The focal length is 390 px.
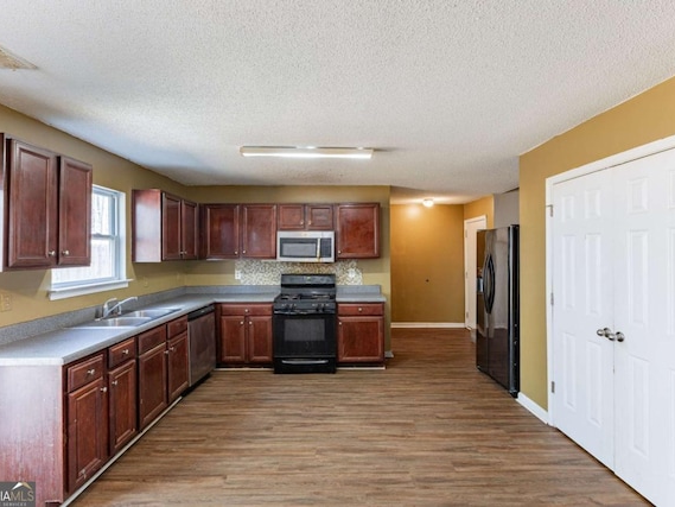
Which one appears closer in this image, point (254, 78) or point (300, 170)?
point (254, 78)

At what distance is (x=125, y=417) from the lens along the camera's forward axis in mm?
2810

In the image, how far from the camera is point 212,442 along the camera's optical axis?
3.01 m

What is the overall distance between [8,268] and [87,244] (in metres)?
0.65

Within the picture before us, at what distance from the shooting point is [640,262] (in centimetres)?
234

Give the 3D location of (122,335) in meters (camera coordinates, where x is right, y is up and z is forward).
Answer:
(-1.53, -0.58, 2.75)

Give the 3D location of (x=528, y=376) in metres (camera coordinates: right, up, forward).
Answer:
(1.80, -1.16, 3.64)

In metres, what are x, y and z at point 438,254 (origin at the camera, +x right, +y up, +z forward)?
(1.95, -0.02, 7.47)

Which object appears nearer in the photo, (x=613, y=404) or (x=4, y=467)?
(x=4, y=467)

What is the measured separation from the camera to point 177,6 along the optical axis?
152 centimetres

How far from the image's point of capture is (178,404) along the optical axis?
3773 mm

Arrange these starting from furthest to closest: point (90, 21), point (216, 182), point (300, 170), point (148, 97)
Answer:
point (216, 182), point (300, 170), point (148, 97), point (90, 21)

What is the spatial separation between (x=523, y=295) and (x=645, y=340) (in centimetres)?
144

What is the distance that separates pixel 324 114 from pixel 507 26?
4.30 feet

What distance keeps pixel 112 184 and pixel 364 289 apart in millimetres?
3299

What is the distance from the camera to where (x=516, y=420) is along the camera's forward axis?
11.0 feet

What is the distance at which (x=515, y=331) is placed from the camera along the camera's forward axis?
12.7 ft

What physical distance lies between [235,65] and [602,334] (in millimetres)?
2835

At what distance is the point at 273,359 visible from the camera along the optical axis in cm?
481

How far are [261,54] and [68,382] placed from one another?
6.82 ft

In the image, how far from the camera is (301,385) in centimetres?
432

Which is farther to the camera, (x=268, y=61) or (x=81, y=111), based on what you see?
(x=81, y=111)

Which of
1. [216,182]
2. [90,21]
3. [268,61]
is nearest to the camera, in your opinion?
[90,21]
